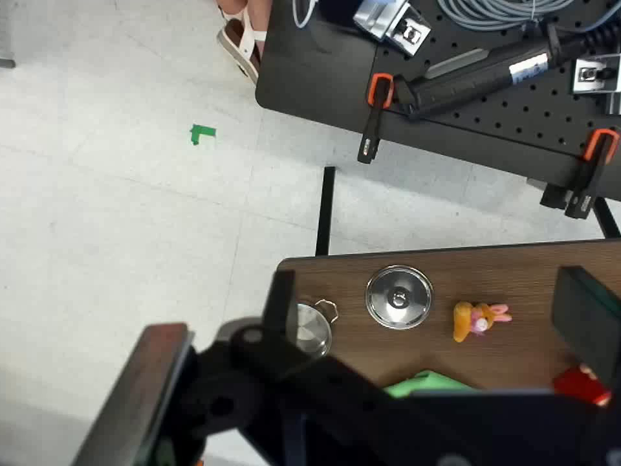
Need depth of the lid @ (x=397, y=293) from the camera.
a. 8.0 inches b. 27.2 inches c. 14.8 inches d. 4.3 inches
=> b. 27.2 inches
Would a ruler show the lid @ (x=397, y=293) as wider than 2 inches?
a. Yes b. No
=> a. Yes
